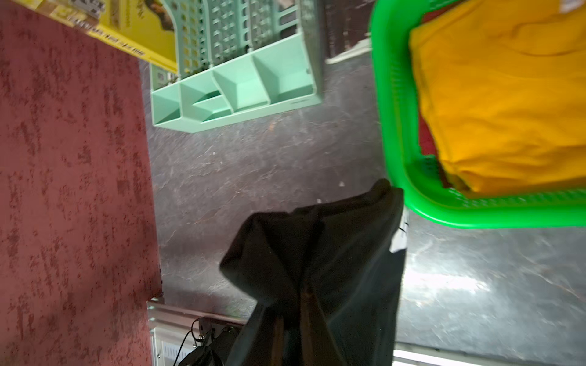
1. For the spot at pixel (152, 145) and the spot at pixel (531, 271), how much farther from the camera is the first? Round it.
around 0.31m
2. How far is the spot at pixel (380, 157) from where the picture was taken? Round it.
around 0.32m
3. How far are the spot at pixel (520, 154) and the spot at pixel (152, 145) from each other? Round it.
around 0.72m
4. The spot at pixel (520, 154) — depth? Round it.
around 0.22m
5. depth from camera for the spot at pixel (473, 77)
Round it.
around 0.24m
